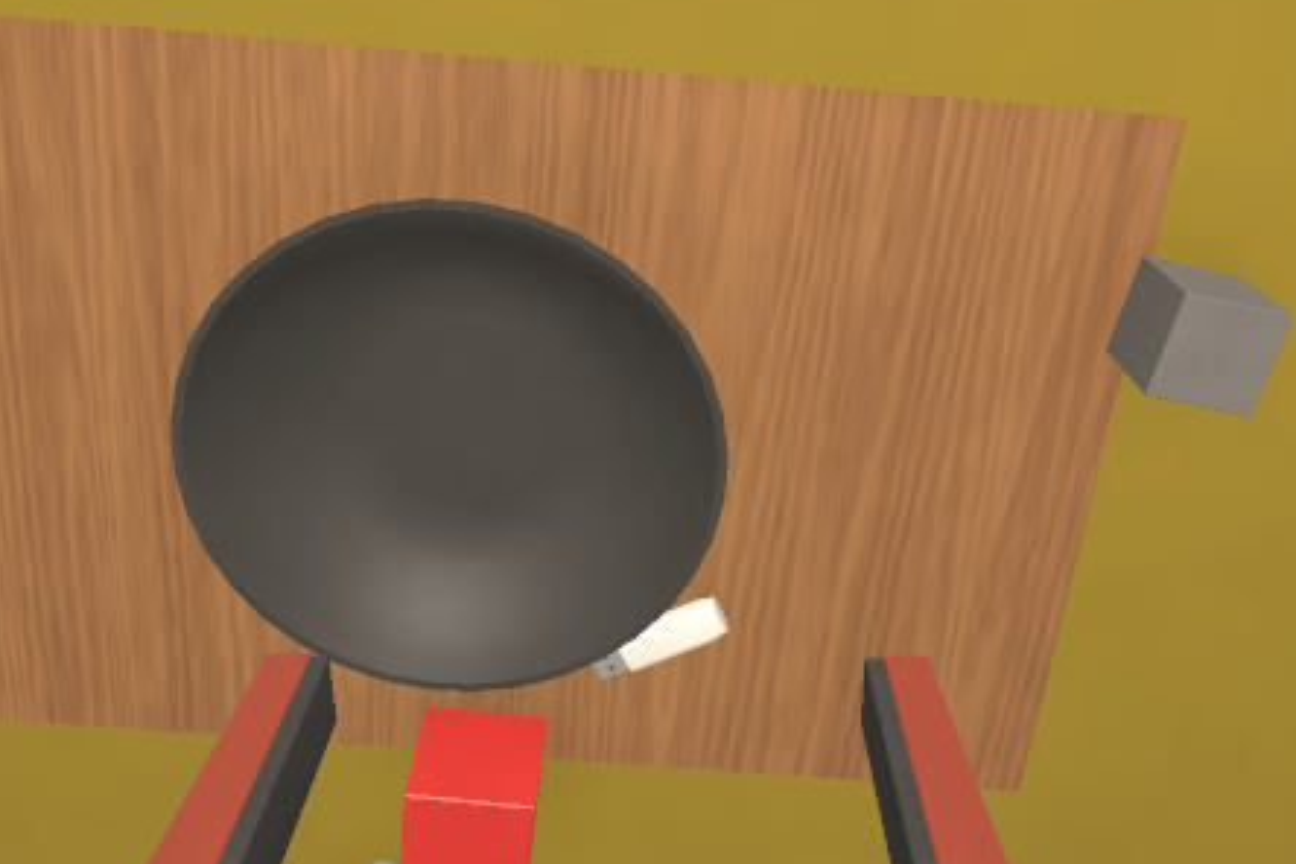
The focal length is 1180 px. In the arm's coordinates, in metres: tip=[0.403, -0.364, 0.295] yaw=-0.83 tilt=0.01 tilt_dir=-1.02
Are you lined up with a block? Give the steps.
Block: pixel (1198, 337)
Spot straight below the gripper: (633, 193)
Error right in the image ≈ 0.164 m
Error up in the image ≈ -0.035 m
Image right, in the arm's axes = (cos(yaw), sin(yaw)) = (cos(-0.83), sin(-0.83)) = (0.675, -0.738)
Image up, in the arm's axes = (-sin(yaw), cos(yaw)) = (0.738, 0.675)
Move = error right × image right + error up × image up = 0.164 × (0.675, -0.738) + (-0.035) × (0.738, 0.675) = (0.085, -0.145) m
New position = tip + move = (0.403, -0.364) + (0.085, -0.145) = (0.488, -0.509) m
Distance to move = √(0.085² + (-0.145)²) = 0.168 m
Lined up (within 0.02 m)? 0.168 ≥ 0.02, so no
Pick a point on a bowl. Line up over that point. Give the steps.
Bowl: pixel (448, 445)
Spot straight below the gripper: (633, 193)
Error right in the image ≈ -0.061 m
Error up in the image ≈ -0.085 m
Image right, in the arm's axes = (cos(yaw), sin(yaw)) = (cos(-0.83), sin(-0.83)) = (0.675, -0.738)
Image up, in the arm's axes = (-sin(yaw), cos(yaw)) = (0.738, 0.675)
Move = error right × image right + error up × image up = -0.061 × (0.675, -0.738) + (-0.085) × (0.738, 0.675) = (-0.104, -0.012) m
New position = tip + move = (0.403, -0.364) + (-0.104, -0.012) = (0.299, -0.376) m
Distance to move = √((-0.104)² + (-0.012)²) = 0.105 m
Lined up already (within 0.02 m)? 0.105 ≥ 0.02, so no
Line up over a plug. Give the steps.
Plug: pixel (666, 637)
Spot straight below the gripper: (633, 193)
Error right in the image ≈ 0.010 m
Error up in the image ≈ -0.157 m
Image right, in the arm's axes = (cos(yaw), sin(yaw)) = (cos(-0.83), sin(-0.83)) = (0.675, -0.738)
Image up, in the arm's axes = (-sin(yaw), cos(yaw)) = (0.738, 0.675)
Move = error right × image right + error up × image up = 0.010 × (0.675, -0.738) + (-0.157) × (0.738, 0.675) = (-0.109, -0.113) m
New position = tip + move = (0.403, -0.364) + (-0.109, -0.113) = (0.294, -0.477) m
Distance to move = √((-0.109)² + (-0.113)²) = 0.157 m
Lined up already (within 0.02 m)? 0.157 ≥ 0.02, so no
